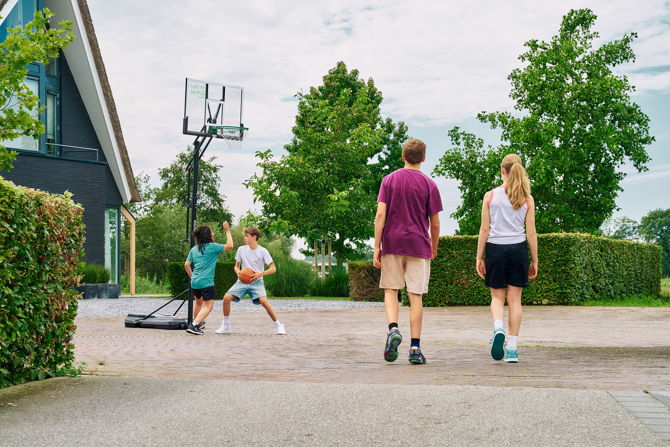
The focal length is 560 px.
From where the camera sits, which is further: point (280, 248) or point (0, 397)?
point (280, 248)

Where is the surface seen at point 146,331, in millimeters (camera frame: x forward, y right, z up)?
(9195, -3119, -1778)

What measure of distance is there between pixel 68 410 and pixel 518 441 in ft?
8.86

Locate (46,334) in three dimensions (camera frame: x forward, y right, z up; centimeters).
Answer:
(442, -230, -88)

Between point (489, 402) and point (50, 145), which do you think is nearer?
point (489, 402)

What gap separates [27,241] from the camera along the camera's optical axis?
13.7ft

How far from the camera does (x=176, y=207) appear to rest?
5550 cm

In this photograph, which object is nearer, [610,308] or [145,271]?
[610,308]

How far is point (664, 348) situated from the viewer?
6.39 m

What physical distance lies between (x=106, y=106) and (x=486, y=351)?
2017cm

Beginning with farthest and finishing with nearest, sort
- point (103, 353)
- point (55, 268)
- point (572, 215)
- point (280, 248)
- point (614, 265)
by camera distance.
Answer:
point (280, 248), point (572, 215), point (614, 265), point (103, 353), point (55, 268)

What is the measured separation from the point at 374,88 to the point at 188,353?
3274cm

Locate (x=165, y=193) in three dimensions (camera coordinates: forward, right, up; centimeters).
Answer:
(5966, -1825, 327)

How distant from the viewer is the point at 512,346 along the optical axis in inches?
210

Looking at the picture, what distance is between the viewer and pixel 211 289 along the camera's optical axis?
884 centimetres

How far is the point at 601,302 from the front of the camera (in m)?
15.3

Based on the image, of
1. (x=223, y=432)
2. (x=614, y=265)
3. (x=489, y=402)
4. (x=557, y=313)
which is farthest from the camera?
(x=614, y=265)

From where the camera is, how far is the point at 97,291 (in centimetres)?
1983

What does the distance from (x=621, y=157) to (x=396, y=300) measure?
91.2 feet

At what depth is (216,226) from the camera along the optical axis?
55094mm

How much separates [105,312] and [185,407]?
11841mm

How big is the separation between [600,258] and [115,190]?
754 inches

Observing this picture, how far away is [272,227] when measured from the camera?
2248cm
